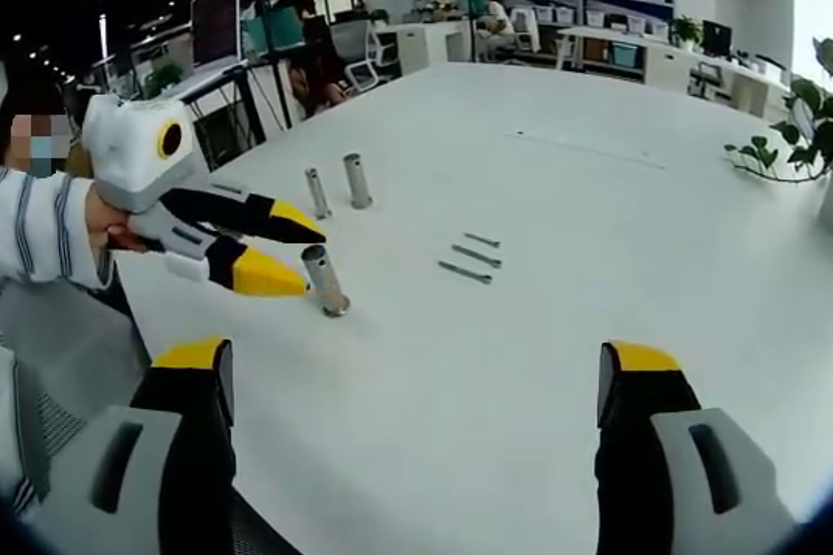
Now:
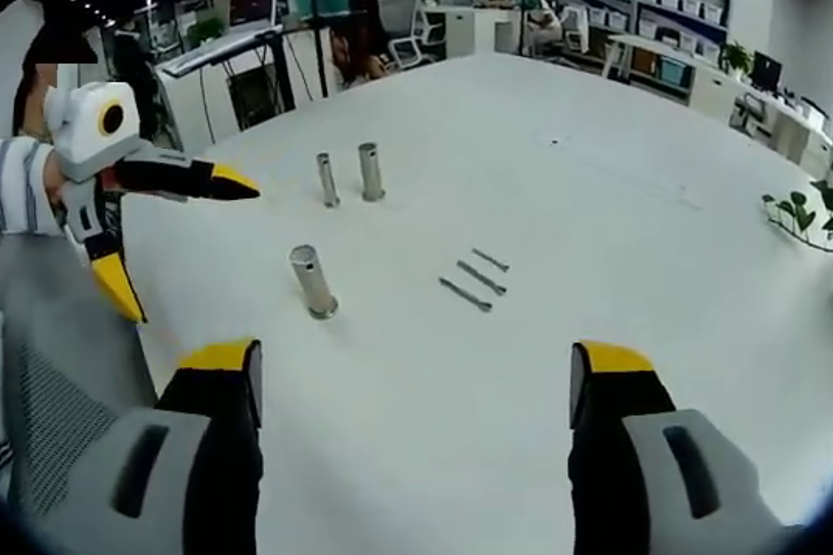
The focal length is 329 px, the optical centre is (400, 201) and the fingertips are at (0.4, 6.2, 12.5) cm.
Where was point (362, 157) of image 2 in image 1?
[348, 167]
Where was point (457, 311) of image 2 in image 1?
[458, 288]
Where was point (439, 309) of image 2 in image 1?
[442, 289]
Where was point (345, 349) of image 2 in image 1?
[360, 343]
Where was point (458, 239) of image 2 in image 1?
[448, 226]
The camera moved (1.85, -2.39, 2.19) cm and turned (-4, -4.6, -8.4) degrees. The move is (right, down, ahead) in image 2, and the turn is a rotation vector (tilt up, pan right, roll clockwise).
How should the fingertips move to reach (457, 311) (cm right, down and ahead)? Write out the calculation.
Same point in image 1: (458, 288)
Lens distortion: small
With the camera's turn undone = (458, 288) rotated by (4, 4.6, 8.4) degrees = (473, 274)
Disparity in y = 274 - 311 = -37 px
Pixels from centre = 274 - 201 = 73 px
Depth = (focal length × move down - pixels from centre × move ahead) / disparity = (329 × (-2.39) - 73 × 2.19) / (-37) = (-786.31 - 159.87) / (-37) = -946.18 / (-37) = 25.6 cm
Right of the camera ≈ 4.7 cm
Down from the camera ≈ 9.0 cm
From the fingertips = (right, down, depth) - fingertips = (4.7, 9.0, 25.6) - (0.4, 6.2, 12.5) = (4.3, 2.8, 13.1) cm
Is that point where the fingertips would close? no
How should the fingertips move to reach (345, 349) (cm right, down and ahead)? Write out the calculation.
Same point in image 1: (360, 343)
Lens distortion: too large to triangulate
Estimated depth ≈ 22.5 cm
Right of the camera ≈ -4.1 cm
Down from the camera ≈ 11.0 cm
From the fingertips = (right, down, depth) - fingertips = (-4.1, 11.0, 22.5) - (0.4, 6.2, 12.5) = (-4.5, 4.8, 10.0) cm
Is that point where the fingertips would close? no
